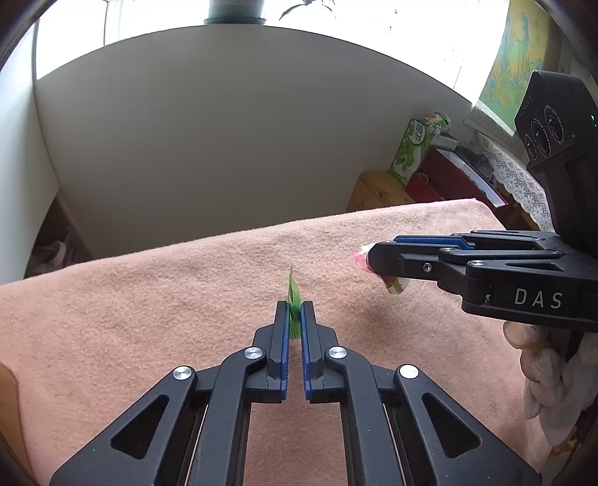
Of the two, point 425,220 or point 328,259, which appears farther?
point 425,220

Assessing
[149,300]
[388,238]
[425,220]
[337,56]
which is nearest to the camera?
[149,300]

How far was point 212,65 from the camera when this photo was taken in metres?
0.341

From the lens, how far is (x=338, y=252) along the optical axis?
0.583ft

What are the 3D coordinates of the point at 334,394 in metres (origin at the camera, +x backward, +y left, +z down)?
(-0.065, -0.013, 0.048)

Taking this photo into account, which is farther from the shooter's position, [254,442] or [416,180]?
[416,180]

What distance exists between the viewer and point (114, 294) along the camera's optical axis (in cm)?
12.1

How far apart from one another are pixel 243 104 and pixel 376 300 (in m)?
0.497

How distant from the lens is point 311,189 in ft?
2.413

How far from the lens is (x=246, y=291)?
0.145m

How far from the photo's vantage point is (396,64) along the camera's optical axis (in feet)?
1.490

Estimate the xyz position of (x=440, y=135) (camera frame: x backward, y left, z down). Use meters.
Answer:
(-0.591, -0.488, -0.380)

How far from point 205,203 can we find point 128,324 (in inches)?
21.78

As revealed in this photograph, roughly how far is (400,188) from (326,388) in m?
0.815

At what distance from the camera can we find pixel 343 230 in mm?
195

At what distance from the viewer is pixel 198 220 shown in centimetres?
64.7

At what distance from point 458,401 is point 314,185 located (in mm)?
699
